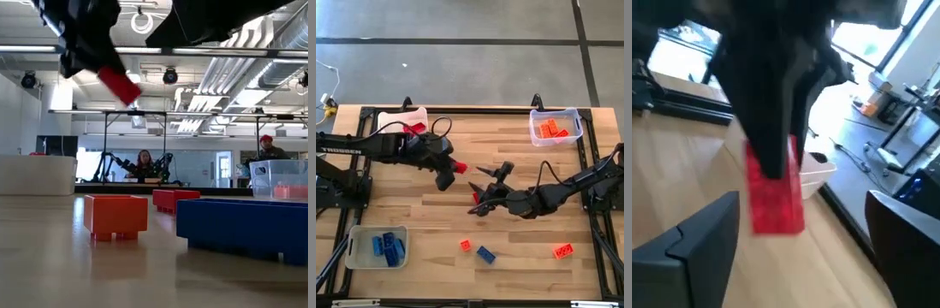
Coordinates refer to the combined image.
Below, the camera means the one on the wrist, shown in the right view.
[request] From the tips of the fingers, how far forward along the approach axis is the held red block at (774, 190)?
[reply] 3.9 cm.
[request] Based on this wrist cam shot, is the held red block at (774, 190) left of where the TCP is now? True or false?
[reply] True.
